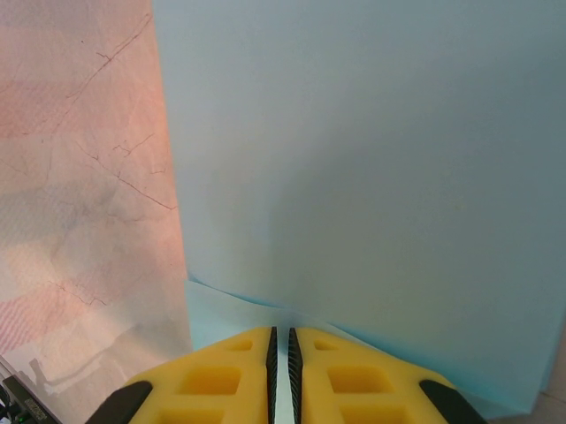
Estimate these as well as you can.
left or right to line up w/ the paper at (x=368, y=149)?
right
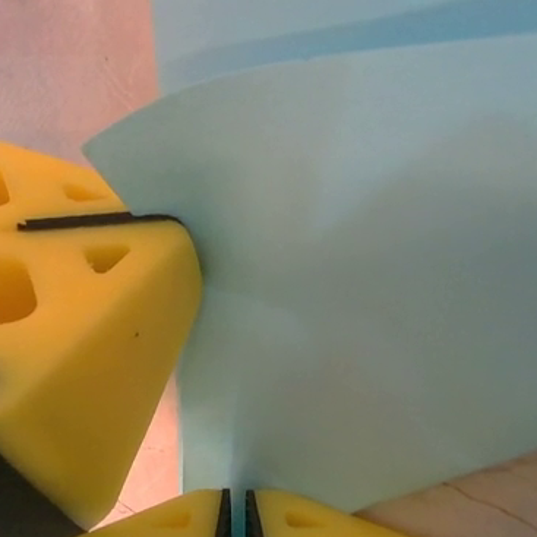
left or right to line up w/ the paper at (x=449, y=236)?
right
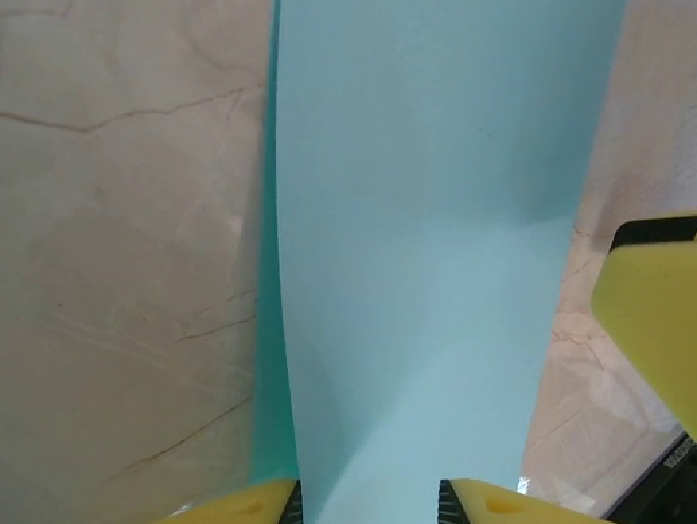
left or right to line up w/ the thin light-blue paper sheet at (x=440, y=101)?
right
